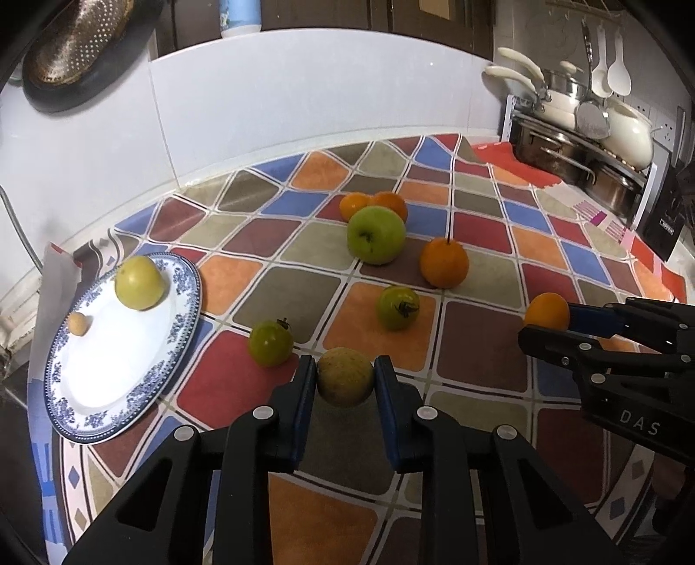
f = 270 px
Input: Let me check the distance from pixel 390,444 to the dull yellow-brown round fruit at 345,381. Use centimetres. A rough figure will do. Digits only.
Output: 4
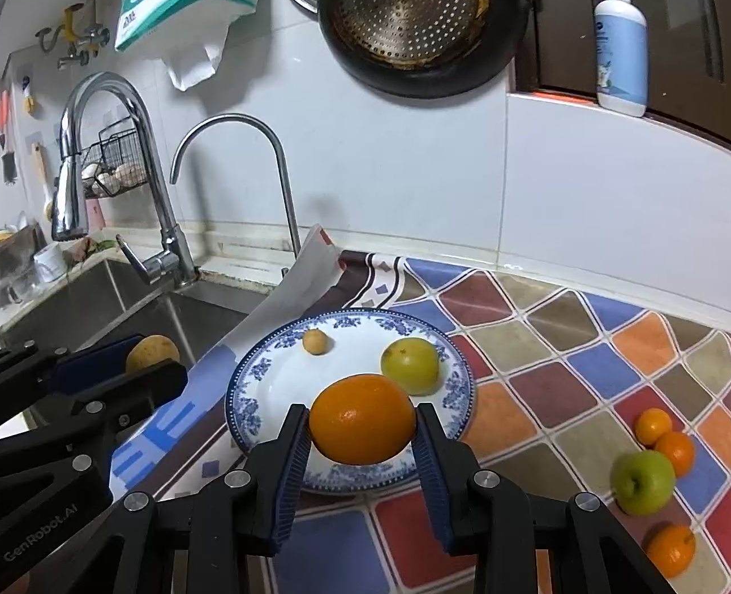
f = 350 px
Input: Let me check the distance from the yellow-green fruit at 410,367 to the small tan fruit at 315,341. Use centimetres. A rough figure will do. Digits only.
Output: 11
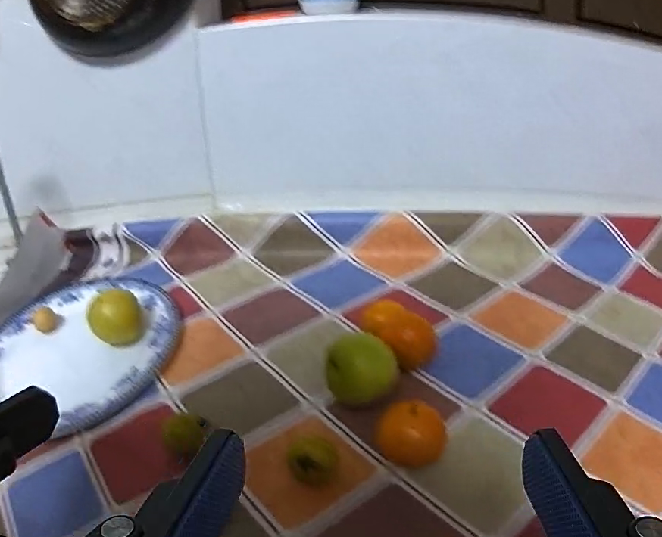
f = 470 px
Input: Let me check the distance from the yellow-green fruit at 114,318 to pixel 172,219. Use centimetres. A rough figure will do. Digits only.
Output: 17
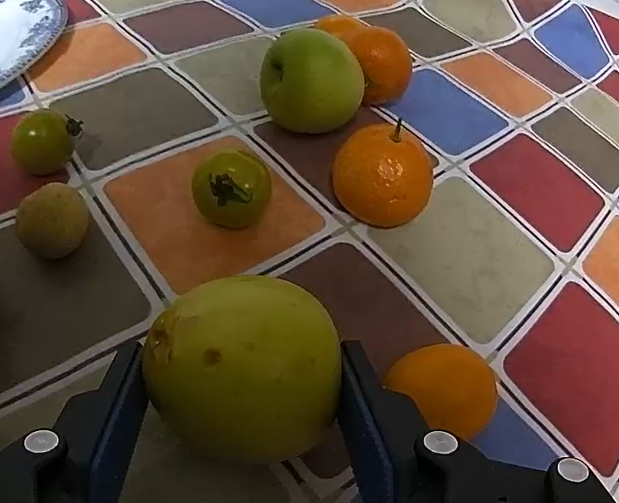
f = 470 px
Input: Let me check the distance from the large yellow-green fruit at 245,368 to the orange at 448,387. Use centimetres. A rough figure will do. Digits only.
Output: 6
